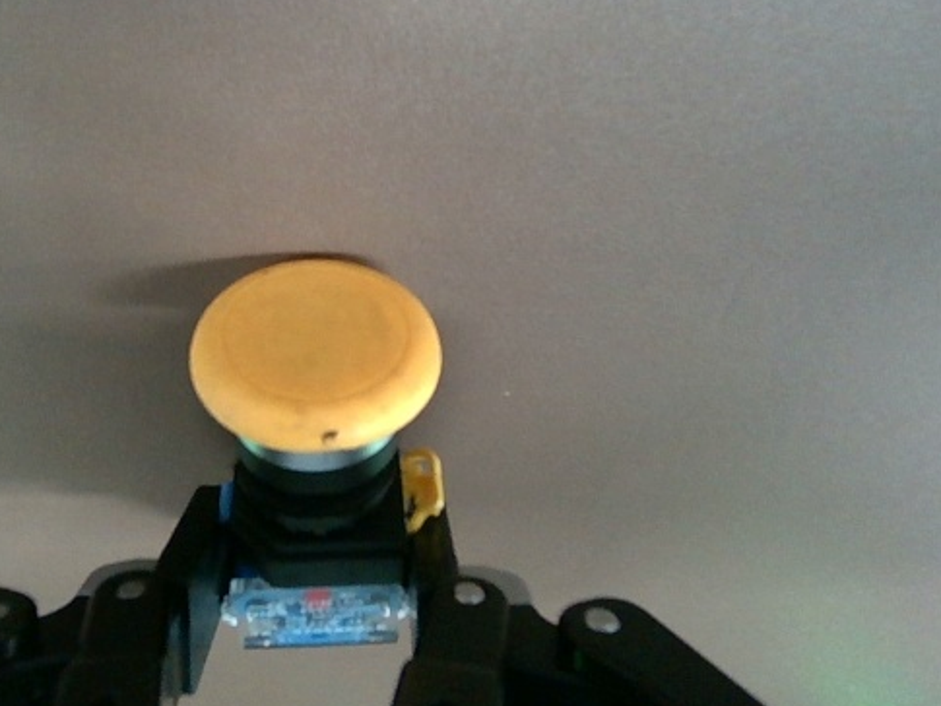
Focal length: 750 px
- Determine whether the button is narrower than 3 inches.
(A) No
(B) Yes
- (B) Yes
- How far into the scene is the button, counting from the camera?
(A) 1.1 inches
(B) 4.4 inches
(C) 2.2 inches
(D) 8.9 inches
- (B) 4.4 inches
